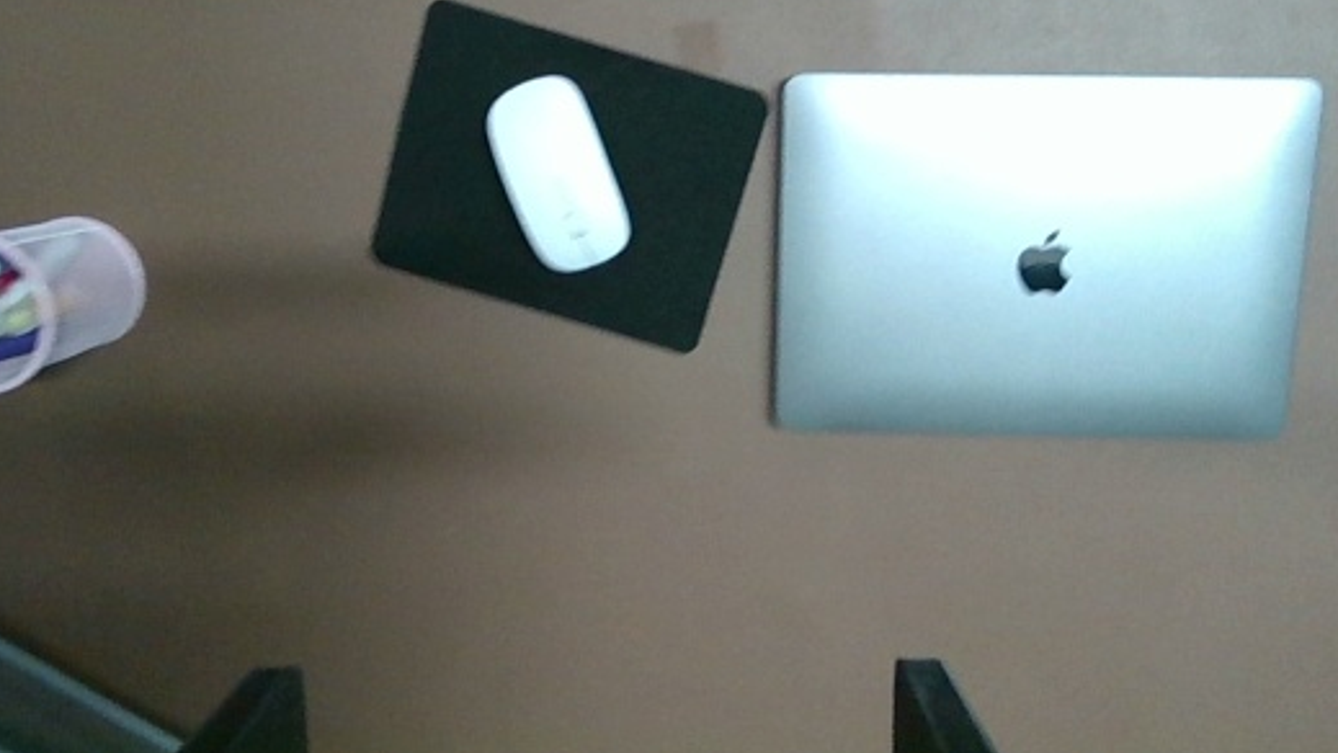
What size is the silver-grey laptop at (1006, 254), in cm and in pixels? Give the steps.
Physical size ≈ 30.3 cm
Edge pixels: (778, 251), (1302, 258)
Size in pixels = √((1302 − 778)² + (258 − 251)²) = 524 px
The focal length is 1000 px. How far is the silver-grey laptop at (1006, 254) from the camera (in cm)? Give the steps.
Depth = focal length × physical size ÷ size in pixels = 1000 × 30.3 ÷ 524 = 57.8 cm
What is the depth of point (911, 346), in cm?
59.3
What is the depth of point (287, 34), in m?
0.58
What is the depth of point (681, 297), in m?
0.60
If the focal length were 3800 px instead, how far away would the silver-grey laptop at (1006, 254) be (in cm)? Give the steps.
Depth = focal length × physical size ÷ size in pixels = 3800 × 30.3 ÷ 524 = 219.7 cm
